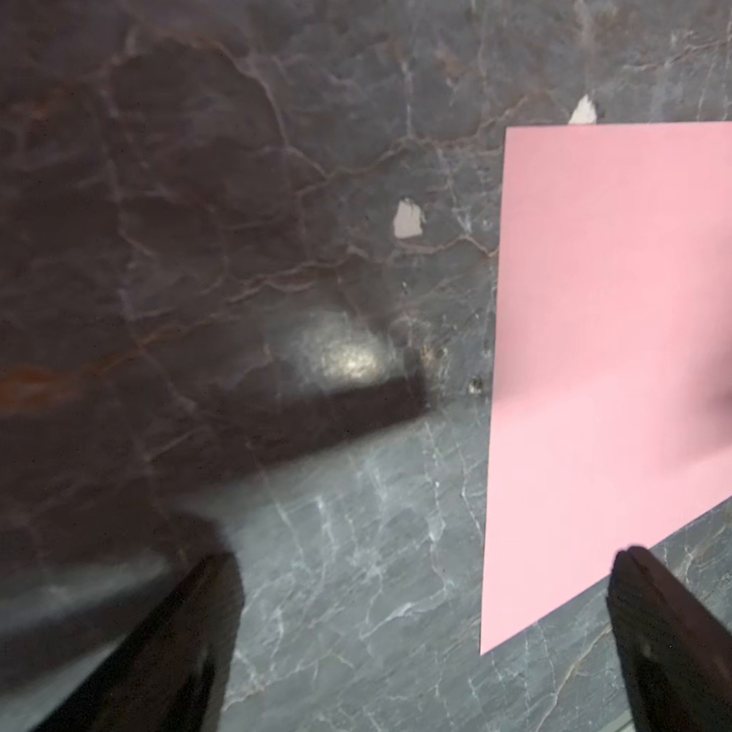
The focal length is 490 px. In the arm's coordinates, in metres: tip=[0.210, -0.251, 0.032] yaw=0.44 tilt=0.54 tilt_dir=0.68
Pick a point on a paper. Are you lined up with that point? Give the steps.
Paper: at (657, 224)
Going straight down, the gripper lands at: (376, 497)
Gap right in the image ≈ 0.087 m
Gap up in the image ≈ 0.051 m
Image right, in the arm's axes = (cos(yaw), sin(yaw)) = (cos(0.44), sin(0.44)) = (0.905, 0.426)
Image up, in the arm's axes = (-sin(yaw), cos(yaw)) = (-0.426, 0.905)
Move = gap right · image right + gap up · image up = 0.087 · (0.905, 0.426) + 0.051 · (-0.426, 0.905) = (0.057, 0.083) m
New position = tip + move = (0.210, -0.251) + (0.057, 0.083) = (0.267, -0.168) m
Length of the move = √(0.057² + 0.083²) = 0.101 m
Lined up (within 0.02 m)? 0.101 ≥ 0.02, so no
